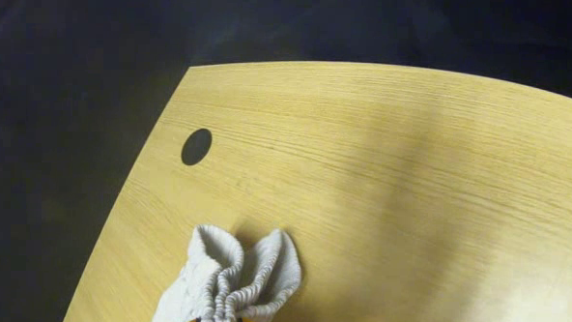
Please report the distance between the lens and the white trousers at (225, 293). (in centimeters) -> 15.5 cm
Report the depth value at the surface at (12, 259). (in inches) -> 11.6 in
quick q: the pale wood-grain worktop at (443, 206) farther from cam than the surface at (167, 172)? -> No
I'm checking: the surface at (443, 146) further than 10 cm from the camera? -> Yes
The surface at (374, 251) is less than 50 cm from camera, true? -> Yes
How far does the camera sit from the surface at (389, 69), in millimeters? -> 281 mm
